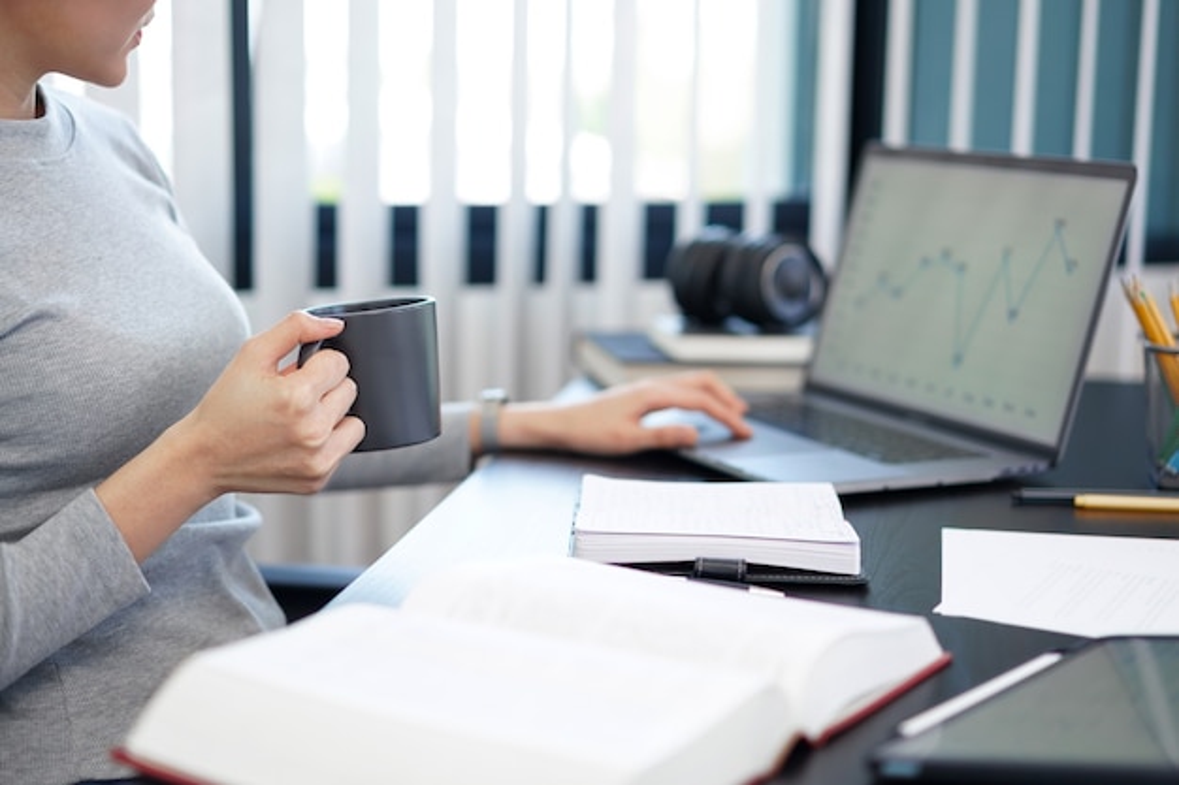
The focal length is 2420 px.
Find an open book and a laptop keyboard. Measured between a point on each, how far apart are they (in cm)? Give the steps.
Open book: pixel (716, 524), depth ≈ 133.4 cm
Laptop keyboard: pixel (854, 433), depth ≈ 166.2 cm
Difference across the image ≈ 12.0 cm
Depth difference = 166.2 - 133.4 = 32.8 cm
Total distance = sqrt(difference across the image^2 + depth difference^2) = sqrt(12.0^2 + 32.8^2) = 34.9 cm
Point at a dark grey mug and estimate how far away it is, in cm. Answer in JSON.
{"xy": [388, 368], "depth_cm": 131.5}
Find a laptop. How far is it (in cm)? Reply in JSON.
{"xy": [944, 324], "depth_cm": 168.4}
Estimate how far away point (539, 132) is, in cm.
216.6
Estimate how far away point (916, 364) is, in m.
1.708
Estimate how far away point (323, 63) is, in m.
2.085
